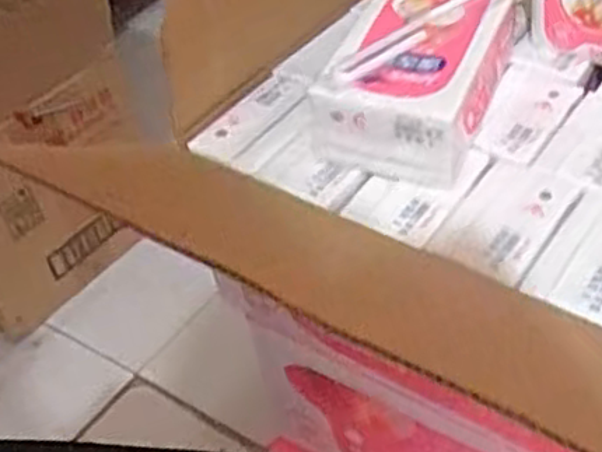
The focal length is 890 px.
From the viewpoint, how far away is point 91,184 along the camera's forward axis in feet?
3.515

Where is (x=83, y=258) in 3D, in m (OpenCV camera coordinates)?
(-0.264, 0.037, 1.152)

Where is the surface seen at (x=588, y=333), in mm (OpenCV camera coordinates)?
(105, 39, 318)

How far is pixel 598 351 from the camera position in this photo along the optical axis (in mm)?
315

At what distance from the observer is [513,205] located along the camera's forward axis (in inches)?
14.53

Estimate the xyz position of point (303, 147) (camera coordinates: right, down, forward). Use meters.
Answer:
(0.002, -0.036, 0.411)

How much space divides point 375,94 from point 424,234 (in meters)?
0.061

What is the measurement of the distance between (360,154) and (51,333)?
0.847 metres

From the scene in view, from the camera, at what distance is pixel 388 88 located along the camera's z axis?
370mm

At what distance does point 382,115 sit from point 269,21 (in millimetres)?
125

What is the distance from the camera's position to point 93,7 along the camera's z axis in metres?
1.007

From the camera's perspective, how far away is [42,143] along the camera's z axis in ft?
3.451

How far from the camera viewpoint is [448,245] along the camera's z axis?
0.359 meters

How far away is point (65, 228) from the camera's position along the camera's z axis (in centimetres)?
111.4

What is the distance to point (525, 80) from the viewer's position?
1.414 ft

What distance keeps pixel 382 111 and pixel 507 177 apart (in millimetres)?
64
